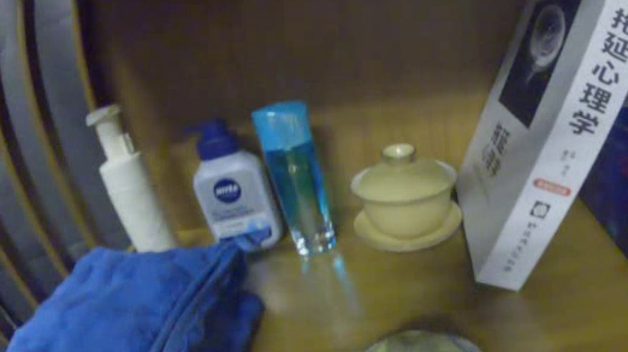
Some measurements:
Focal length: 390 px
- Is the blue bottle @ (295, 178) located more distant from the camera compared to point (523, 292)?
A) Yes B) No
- A)
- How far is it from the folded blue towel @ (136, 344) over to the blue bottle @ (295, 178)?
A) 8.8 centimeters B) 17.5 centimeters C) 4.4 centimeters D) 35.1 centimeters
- B)
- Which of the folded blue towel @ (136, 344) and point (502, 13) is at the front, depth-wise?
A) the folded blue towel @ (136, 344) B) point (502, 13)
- A)
